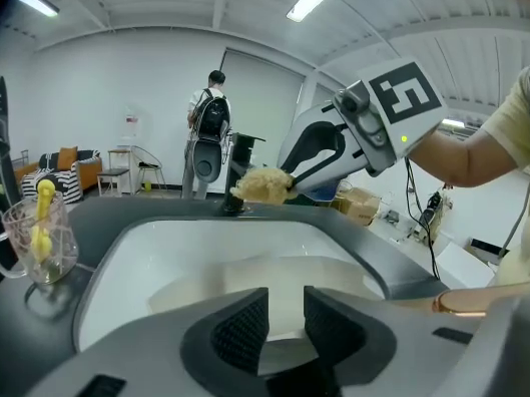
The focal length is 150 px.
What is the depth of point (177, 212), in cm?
29.8
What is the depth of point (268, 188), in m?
0.153
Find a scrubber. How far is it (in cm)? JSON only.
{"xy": [259, 182], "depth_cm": 14.9}
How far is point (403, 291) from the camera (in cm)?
23.2
